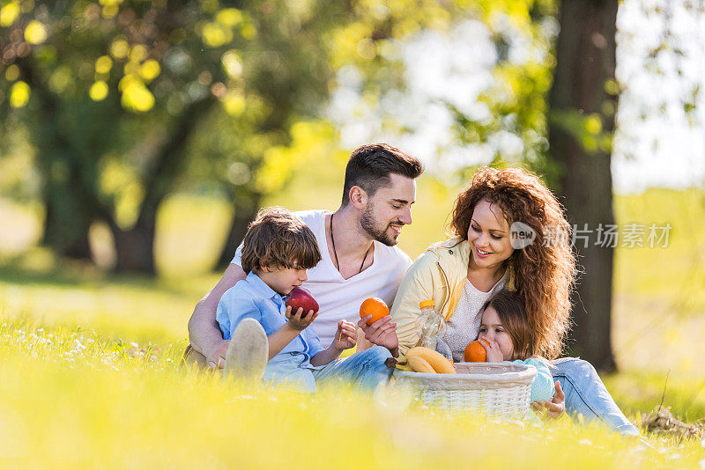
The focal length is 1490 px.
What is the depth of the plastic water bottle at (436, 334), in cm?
857.8
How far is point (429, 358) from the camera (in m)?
7.387
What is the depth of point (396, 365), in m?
7.316
